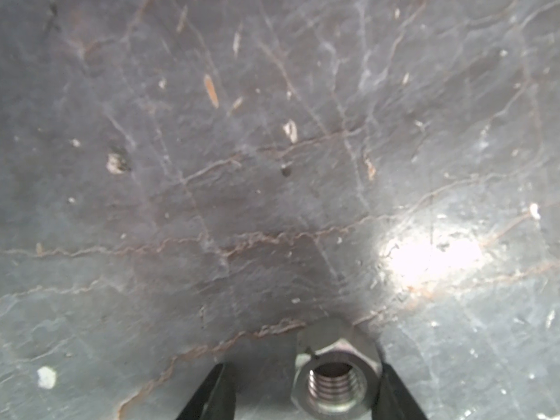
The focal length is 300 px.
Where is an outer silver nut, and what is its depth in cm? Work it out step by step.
Pixel: (349, 384)
Edges: (295, 366), (381, 375)
Size in the image = √((381 − 295)² + (375 − 366)²) = 86 px
Real size ≈ 2.3 cm
Depth = focal length × real size ÷ size in the image = 300 × 2.3 ÷ 86 = 8.0 cm
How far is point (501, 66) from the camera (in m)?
0.07
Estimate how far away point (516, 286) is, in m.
0.09
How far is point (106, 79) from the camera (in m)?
0.07
